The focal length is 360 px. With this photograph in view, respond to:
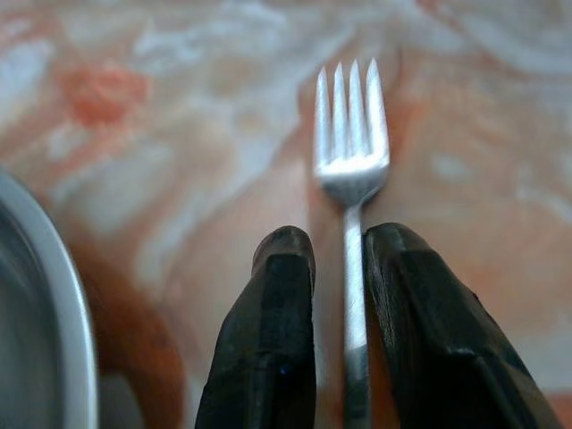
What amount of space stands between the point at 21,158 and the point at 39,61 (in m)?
0.055

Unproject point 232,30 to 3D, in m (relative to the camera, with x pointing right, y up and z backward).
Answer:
(-0.026, 0.089, -0.173)

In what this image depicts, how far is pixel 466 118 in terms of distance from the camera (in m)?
0.136

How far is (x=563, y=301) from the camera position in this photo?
0.320 ft

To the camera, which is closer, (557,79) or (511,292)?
(511,292)

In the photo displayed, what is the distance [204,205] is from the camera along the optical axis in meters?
0.124

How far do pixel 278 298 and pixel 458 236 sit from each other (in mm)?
72

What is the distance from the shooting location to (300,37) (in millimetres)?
164

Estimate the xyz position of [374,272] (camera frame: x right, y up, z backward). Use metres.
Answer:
(0.023, -0.016, -0.094)

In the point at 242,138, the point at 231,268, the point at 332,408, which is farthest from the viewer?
the point at 242,138

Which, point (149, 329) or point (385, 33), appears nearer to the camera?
point (149, 329)

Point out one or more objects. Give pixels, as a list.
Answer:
- fork (351, 170)

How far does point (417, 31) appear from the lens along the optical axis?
6.49 inches

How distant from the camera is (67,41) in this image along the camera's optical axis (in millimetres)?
173

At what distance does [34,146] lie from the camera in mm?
147

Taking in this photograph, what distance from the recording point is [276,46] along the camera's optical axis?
162 millimetres

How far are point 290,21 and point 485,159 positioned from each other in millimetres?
111

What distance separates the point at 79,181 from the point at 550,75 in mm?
195
